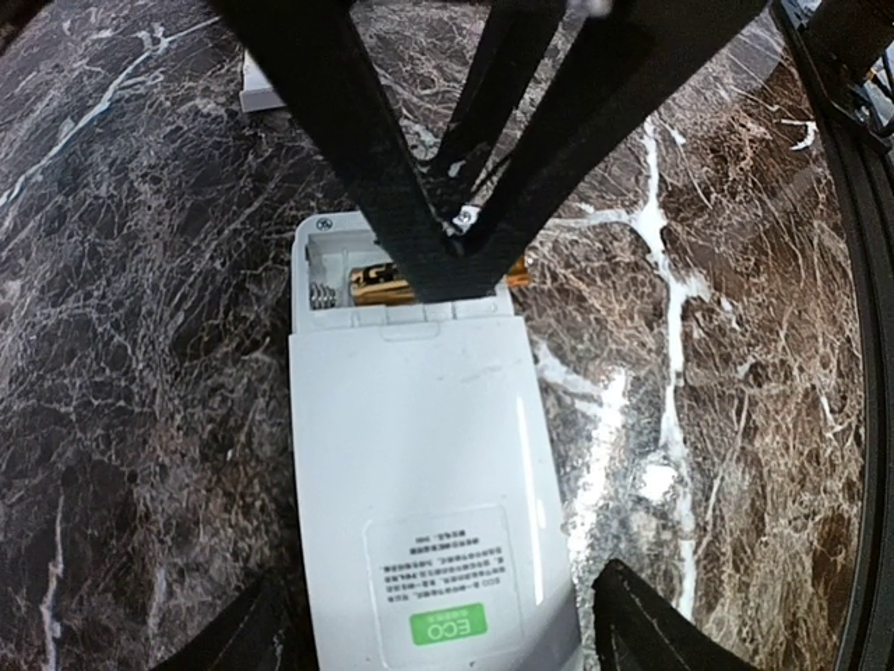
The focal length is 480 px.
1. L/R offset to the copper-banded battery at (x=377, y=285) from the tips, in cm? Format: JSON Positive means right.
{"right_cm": -1.6}
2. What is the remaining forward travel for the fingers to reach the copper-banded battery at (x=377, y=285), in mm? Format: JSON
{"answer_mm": 44}
